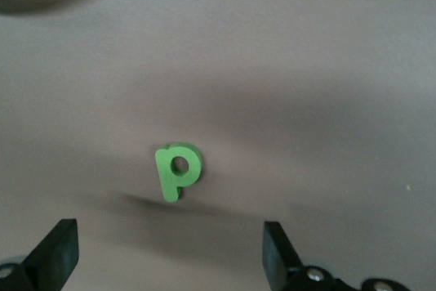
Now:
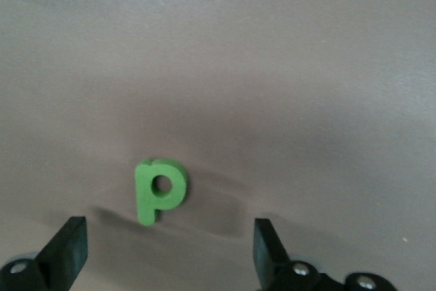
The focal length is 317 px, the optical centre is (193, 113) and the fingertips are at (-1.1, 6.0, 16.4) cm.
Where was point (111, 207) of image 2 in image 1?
[139, 189]
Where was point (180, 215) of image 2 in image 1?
[199, 189]
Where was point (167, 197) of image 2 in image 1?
[185, 175]
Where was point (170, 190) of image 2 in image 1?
[187, 169]
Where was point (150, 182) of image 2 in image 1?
[169, 164]
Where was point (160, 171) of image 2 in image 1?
[176, 153]
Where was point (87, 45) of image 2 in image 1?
[100, 55]
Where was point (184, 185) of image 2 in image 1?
[199, 164]
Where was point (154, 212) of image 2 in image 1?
[177, 190]
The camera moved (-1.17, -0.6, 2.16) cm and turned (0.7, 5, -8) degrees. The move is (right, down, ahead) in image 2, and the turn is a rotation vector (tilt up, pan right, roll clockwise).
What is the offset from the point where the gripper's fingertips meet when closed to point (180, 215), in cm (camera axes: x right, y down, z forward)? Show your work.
Same point in image 1: (199, 189)
Lens distortion: small
Corrected for the turn = (199, 189) rotated by (-0.7, -5, 8) degrees = (160, 192)
Disparity in y = 192 − 215 = -23 px
Pixels from centre = 192 − 113 = 79 px
Depth = (focal length × move down − pixels from centre × move ahead) / disparity = (317 × (-0.6) − 79 × 2.16) / (-23) = (-190.2 − 170.64) / (-23) = -360.84 / (-23) = 15.7 cm
Right of the camera = (x − centre x) × depth / focal length = (180 − 193) × 15.7 / 317 = -0.6 cm
Down from the camera = (y − centre y) × depth / focal length = (215 − 113) × 15.7 / 317 = 5.1 cm
From the fingertips = (right, down, depth) − fingertips = (-0.6, 5.1, 15.7) − (-1.1, 6.0, 16.4) = (0.5, -0.9, -0.7) cm
Is that point where the fingertips would close? yes
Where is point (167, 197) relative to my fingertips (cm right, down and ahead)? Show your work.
Same point in image 1: (185, 175)
Lens distortion: small
Corrected for the turn = (185, 175) rotated by (-0.7, -5, 8) degrees = (148, 176)
Disparity in y = 176 − 197 = -21 px
Pixels from centre = 176 − 113 = 63 px
Depth = (focal length × move down − pixels from centre × move ahead) / disparity = (317 × (-0.6) − 63 × 2.16) / (-21) = (-190.2 − 136.08) / (-21) = -326.28 / (-21) = 15.5 cm
Right of the camera = (x − centre x) × depth / focal length = (167 − 193) × 15.5 / 317 = -1.3 cm
Down from the camera = (y − centre y) × depth / focal length = (197 − 113) × 15.5 / 317 = 4.1 cm
From the fingertips = (right, down, depth) − fingertips = (-1.3, 4.1, 15.5) − (-1.1, 6.0, 16.4) = (-0.2, -1.9, -0.9) cm
Is that point where the fingertips would close? no
